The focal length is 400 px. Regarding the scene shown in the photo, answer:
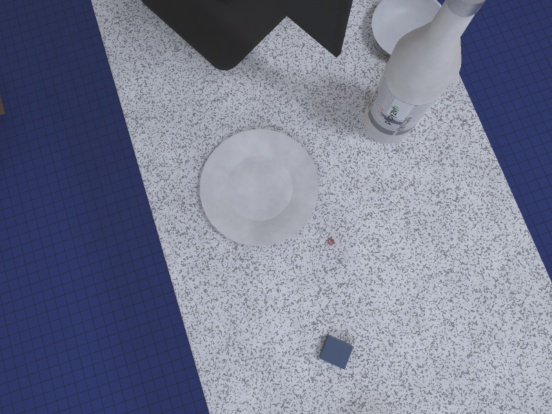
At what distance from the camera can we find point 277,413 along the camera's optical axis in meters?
0.571

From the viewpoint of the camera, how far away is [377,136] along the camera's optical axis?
0.611 meters

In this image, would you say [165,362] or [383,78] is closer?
[383,78]

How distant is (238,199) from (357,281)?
21.7 cm

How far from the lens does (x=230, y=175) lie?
0.624 metres

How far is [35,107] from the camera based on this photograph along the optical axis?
5.264 ft

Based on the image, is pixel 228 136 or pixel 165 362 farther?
pixel 165 362

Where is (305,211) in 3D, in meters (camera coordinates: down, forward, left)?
(0.007, 0.602, -0.044)

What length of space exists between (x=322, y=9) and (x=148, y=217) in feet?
4.010

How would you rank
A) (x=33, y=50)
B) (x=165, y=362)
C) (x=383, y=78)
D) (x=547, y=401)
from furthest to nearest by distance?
(x=33, y=50) > (x=165, y=362) > (x=547, y=401) > (x=383, y=78)

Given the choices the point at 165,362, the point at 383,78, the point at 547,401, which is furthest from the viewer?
the point at 165,362

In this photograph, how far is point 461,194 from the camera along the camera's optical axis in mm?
610

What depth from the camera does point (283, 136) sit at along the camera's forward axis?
620 mm

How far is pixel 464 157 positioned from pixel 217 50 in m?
0.425

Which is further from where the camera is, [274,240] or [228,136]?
[228,136]

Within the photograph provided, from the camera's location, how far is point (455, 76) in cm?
44.1

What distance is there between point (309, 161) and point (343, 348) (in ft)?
0.904

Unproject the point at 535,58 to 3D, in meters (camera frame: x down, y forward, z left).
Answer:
(-0.573, 1.559, -1.006)

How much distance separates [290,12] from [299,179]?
229mm

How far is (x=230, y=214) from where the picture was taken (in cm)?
61.0

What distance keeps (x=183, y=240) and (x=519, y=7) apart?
170.1 cm

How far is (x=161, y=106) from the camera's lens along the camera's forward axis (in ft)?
2.134

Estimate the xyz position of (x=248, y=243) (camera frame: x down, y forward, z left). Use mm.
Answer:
(54, 596, 41)
